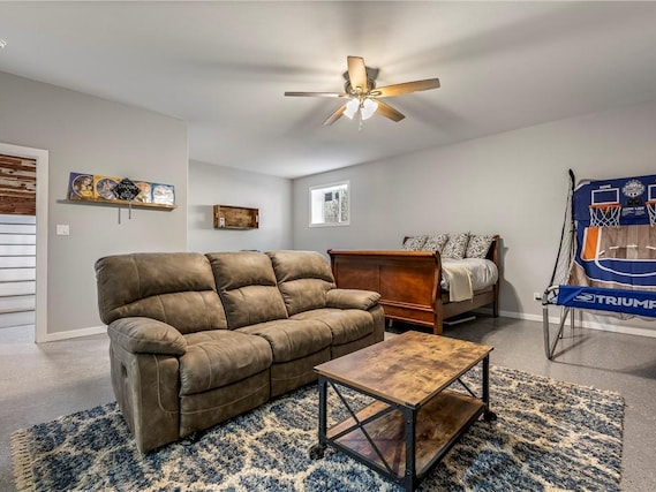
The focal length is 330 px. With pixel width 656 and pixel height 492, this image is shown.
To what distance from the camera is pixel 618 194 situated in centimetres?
397

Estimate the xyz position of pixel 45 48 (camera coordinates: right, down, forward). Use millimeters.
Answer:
(-2400, -1673, 2671)

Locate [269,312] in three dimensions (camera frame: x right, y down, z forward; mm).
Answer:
(-479, 538, 2624)

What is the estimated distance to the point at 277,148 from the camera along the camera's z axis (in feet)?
18.3

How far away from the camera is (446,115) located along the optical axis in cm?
422

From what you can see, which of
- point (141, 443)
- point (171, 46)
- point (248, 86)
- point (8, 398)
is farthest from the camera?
point (248, 86)

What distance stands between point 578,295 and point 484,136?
297cm

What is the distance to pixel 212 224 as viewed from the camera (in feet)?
21.6

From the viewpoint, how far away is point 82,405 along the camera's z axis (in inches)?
80.9

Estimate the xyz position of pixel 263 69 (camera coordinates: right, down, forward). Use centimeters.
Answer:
(-61, -166, 306)

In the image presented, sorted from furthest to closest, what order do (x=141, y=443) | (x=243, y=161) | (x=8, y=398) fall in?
1. (x=243, y=161)
2. (x=8, y=398)
3. (x=141, y=443)

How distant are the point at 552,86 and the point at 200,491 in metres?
4.46

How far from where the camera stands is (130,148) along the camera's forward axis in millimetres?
3878

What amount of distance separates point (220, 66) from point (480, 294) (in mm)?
4043

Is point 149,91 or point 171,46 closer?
point 171,46

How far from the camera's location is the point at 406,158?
5951 millimetres

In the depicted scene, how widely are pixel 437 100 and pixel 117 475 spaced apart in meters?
4.18

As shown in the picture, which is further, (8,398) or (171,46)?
(171,46)

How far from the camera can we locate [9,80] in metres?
3.08

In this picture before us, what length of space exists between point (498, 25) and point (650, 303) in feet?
7.86

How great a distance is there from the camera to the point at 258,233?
740 centimetres

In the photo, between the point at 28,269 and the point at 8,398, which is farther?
the point at 28,269

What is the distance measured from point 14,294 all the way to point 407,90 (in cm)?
571
